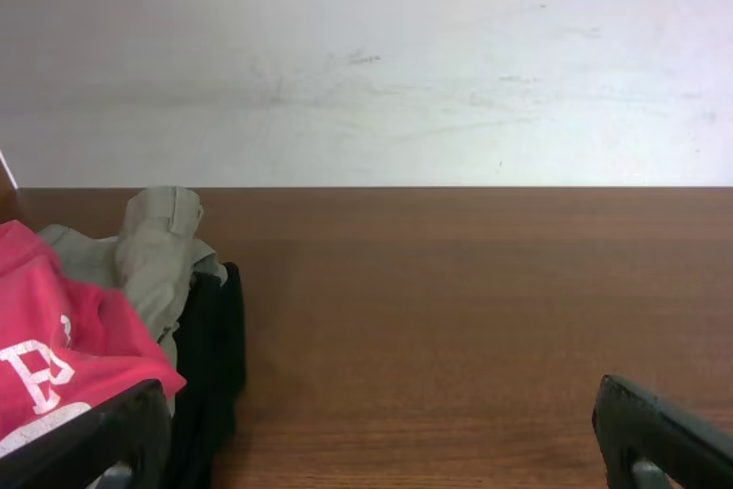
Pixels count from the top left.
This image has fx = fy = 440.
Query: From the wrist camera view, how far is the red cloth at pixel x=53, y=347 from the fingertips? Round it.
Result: about 21 cm
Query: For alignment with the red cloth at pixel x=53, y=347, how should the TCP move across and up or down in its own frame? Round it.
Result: left: 17 cm, then down: 7 cm
